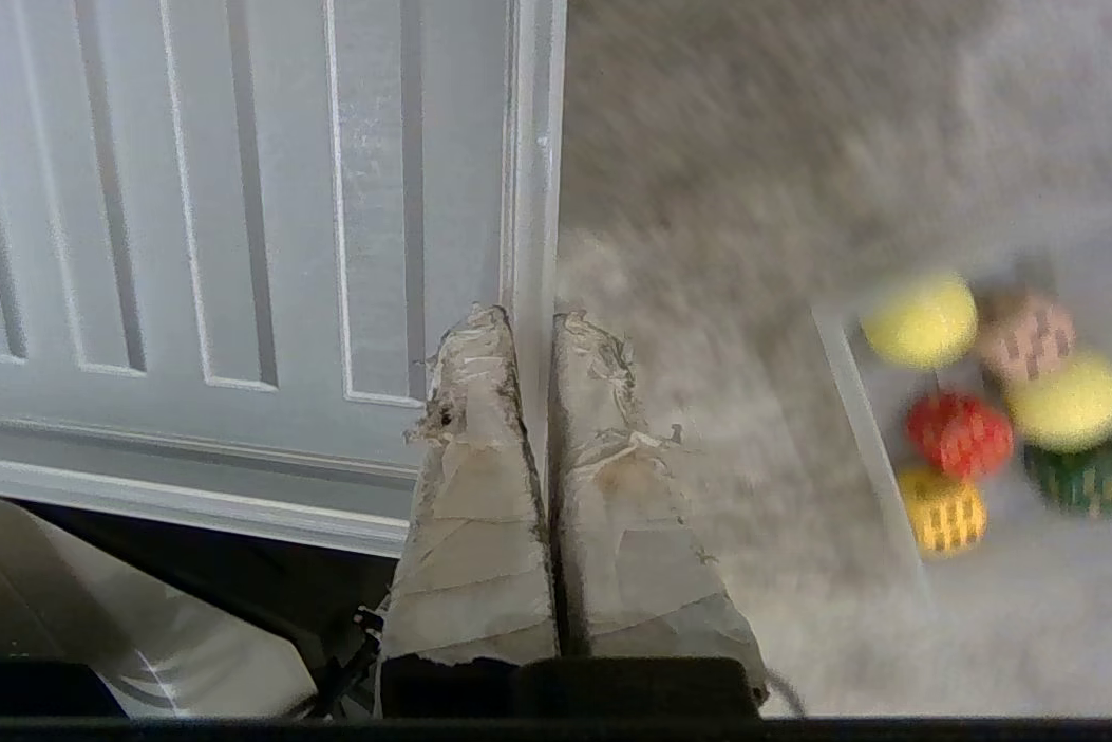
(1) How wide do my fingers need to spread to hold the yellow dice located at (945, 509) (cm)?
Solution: 5 cm
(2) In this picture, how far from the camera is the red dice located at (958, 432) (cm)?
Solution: 46 cm
